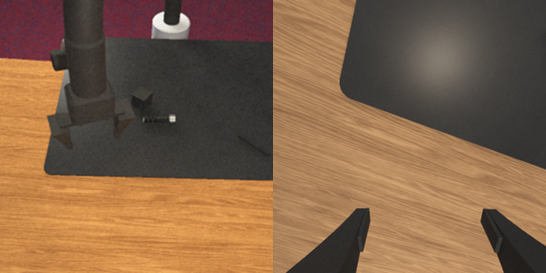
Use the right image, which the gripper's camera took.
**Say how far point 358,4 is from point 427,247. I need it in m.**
0.316 m

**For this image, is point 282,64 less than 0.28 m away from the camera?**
Yes

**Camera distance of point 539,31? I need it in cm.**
16.2 cm

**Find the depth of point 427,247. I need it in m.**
0.273 m

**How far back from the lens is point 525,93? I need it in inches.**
7.2 in

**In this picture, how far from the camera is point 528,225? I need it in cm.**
25.3 cm

